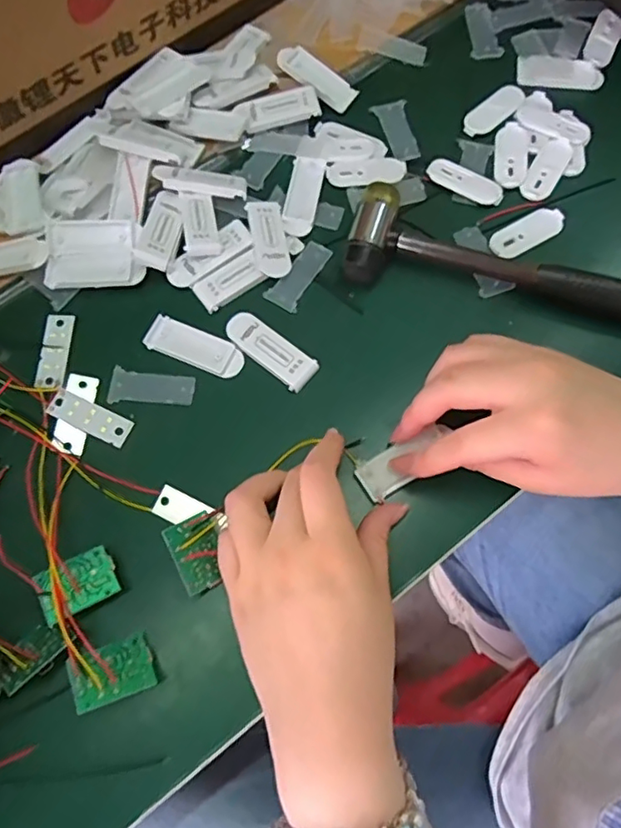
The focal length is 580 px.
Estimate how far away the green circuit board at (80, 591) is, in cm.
28.1
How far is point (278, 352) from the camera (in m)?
0.329
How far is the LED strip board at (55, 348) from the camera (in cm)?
33.7
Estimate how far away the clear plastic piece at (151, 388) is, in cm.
32.8
